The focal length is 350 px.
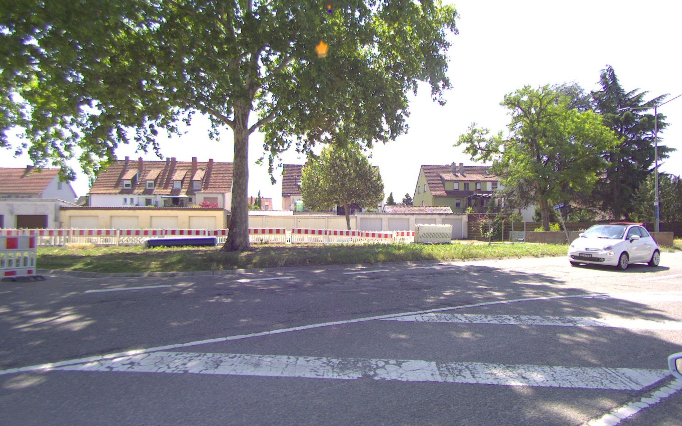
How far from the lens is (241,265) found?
10309mm

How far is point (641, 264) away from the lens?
1220 cm

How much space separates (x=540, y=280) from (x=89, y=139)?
54.4 feet

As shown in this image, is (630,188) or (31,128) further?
(630,188)

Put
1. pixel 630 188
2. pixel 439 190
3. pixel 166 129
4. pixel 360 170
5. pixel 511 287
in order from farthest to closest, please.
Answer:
pixel 439 190
pixel 630 188
pixel 360 170
pixel 166 129
pixel 511 287

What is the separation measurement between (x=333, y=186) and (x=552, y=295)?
1974cm

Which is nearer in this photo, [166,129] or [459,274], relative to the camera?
[459,274]

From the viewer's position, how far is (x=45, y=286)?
7.28m

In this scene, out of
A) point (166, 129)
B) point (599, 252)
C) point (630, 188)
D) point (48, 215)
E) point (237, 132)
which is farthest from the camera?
point (630, 188)

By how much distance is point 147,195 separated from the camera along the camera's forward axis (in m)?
52.4

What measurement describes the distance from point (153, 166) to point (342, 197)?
41.1 metres

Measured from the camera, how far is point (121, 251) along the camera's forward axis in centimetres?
1386

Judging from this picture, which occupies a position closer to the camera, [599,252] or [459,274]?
[459,274]

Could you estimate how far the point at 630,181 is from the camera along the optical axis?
40.5m

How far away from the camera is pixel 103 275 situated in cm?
886

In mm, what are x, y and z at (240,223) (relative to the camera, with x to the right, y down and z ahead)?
(-4097, 390, 14382)

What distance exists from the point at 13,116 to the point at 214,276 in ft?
40.0

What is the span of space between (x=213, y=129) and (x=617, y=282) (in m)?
15.7

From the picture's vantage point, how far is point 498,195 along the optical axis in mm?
49075

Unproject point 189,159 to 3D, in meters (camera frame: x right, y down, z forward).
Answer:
(-24.51, -8.40, 57.41)

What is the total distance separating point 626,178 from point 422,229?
107 ft

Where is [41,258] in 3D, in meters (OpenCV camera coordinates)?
(-9.51, 1.39, 11.27)

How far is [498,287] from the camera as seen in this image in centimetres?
783
